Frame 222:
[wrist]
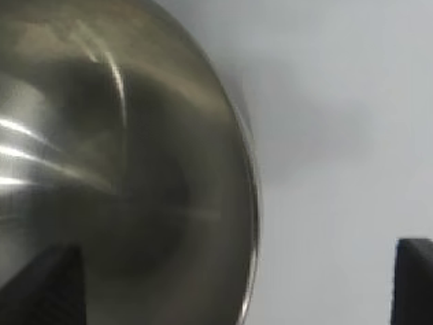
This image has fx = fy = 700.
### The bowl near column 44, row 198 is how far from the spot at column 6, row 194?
1.9 cm

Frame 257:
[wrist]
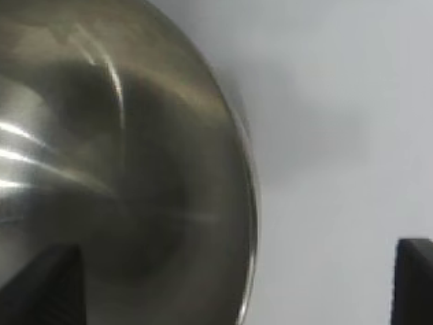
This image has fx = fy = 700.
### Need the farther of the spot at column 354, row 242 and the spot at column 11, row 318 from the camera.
the spot at column 354, row 242

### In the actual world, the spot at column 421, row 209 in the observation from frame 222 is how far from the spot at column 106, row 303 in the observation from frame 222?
15.5 cm

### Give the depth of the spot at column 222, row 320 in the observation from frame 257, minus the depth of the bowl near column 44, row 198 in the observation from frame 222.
-5.5 cm

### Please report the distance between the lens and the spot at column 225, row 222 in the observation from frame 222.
32.4 cm

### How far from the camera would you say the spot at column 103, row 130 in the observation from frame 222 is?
35.4 cm

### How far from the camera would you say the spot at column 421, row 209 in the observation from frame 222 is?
32.0 cm

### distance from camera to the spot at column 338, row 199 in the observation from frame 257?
33.2 cm

